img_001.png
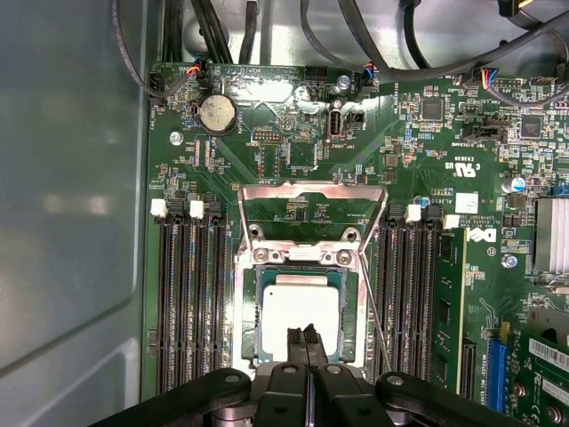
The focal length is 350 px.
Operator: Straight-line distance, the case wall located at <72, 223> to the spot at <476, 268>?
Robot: About 0.206 m.
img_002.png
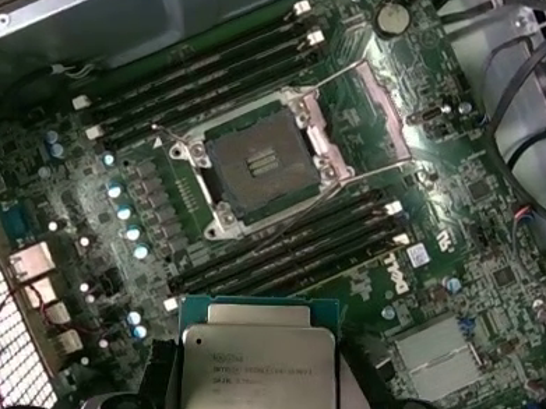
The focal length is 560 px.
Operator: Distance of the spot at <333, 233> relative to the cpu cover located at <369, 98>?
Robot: About 0.089 m.
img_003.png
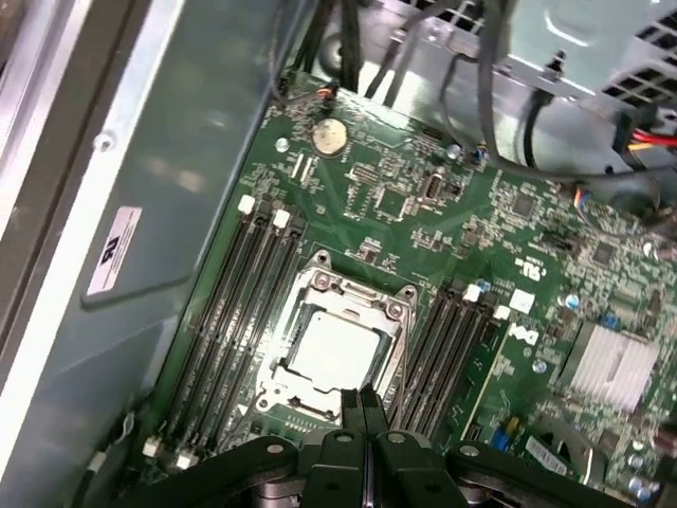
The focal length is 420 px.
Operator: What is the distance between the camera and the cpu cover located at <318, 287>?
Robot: About 0.241 m.
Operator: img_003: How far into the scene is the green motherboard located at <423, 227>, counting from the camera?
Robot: About 0.248 m.
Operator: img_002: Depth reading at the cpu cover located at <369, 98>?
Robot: About 0.356 m.
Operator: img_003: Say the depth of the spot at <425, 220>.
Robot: About 0.248 m.
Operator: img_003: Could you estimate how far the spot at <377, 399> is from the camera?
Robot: About 0.147 m.
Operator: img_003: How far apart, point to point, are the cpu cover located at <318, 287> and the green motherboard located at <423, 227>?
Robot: About 0.071 m.
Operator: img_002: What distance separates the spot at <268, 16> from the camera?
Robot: About 0.345 m.
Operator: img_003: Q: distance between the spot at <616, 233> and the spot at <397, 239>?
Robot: About 0.134 m.
